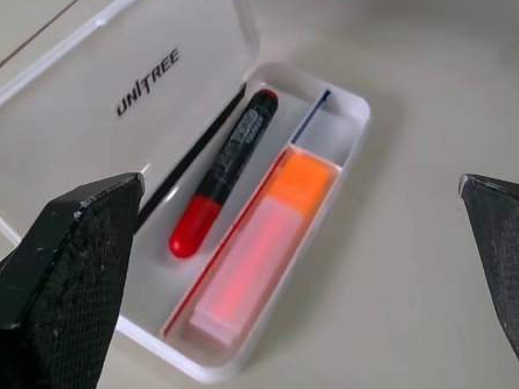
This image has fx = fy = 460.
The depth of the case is 24.1 centimeters.
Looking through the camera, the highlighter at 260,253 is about 24.0 centimeters away.
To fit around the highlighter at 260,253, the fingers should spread 3.1 centimeters.
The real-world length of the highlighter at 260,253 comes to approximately 11.4 centimeters.
